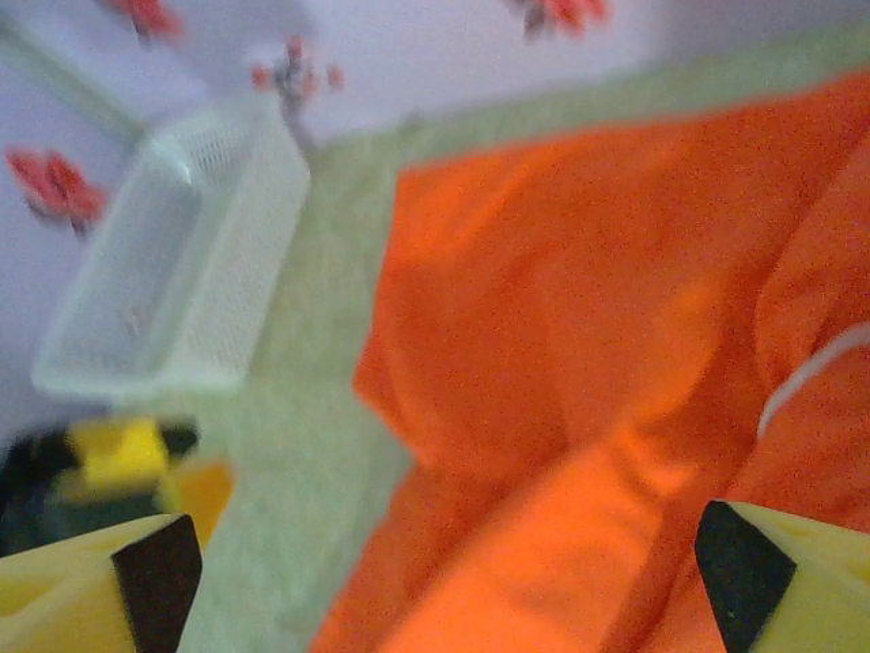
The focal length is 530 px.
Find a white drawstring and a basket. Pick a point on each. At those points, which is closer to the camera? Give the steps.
White drawstring: pixel (823, 359), depth: about 26.7 cm
Basket: pixel (165, 306), depth: about 66.8 cm
Comparison: 26.7 < 66.8
Closer: white drawstring
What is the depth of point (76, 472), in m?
0.272
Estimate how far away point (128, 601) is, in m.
0.075
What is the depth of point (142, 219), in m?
0.664
